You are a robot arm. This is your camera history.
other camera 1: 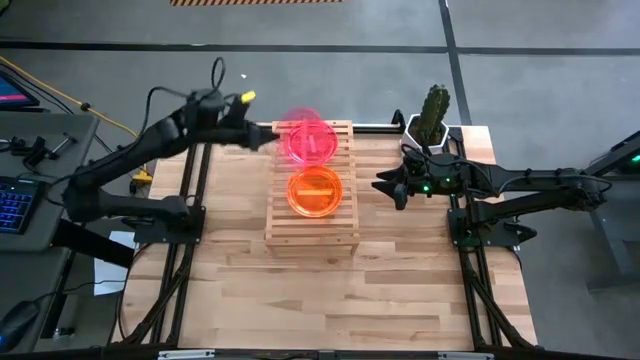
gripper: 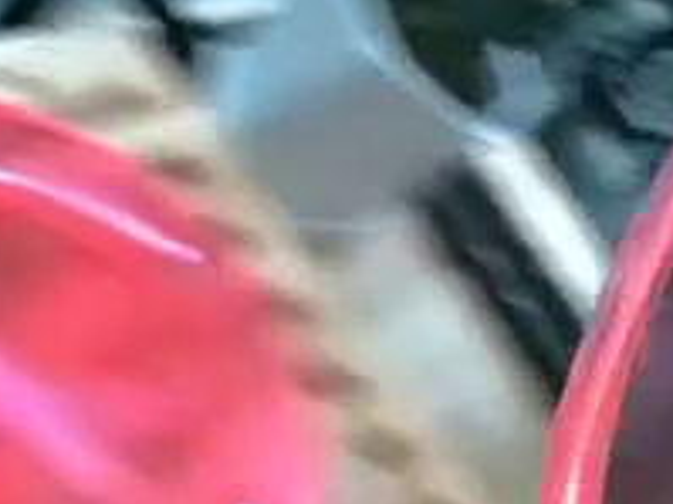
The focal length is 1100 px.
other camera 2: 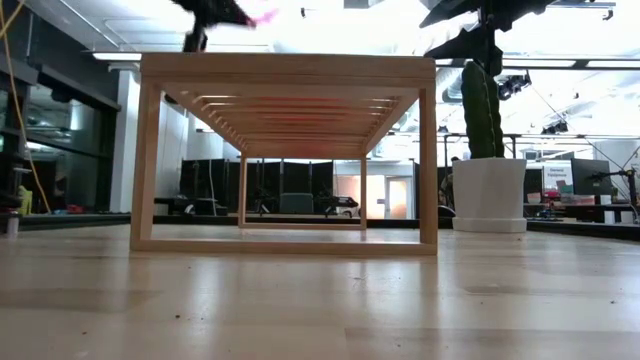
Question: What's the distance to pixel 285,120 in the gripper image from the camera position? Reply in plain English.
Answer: That's 23.0 inches.

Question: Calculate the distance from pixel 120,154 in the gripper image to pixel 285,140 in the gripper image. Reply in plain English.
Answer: Around 11.1 inches.

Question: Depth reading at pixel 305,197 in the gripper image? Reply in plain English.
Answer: It's 24.8 inches away.

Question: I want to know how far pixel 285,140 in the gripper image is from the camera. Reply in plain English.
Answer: Pixel 285,140 in the gripper image sits about 23.5 inches away.

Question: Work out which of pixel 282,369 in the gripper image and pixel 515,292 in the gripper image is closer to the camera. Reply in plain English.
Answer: Looks like pixel 282,369 in the gripper image.

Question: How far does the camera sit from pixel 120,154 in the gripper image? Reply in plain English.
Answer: Looks like 12.5 inches.

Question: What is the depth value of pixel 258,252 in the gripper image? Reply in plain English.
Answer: The depth is 14.1 inches.

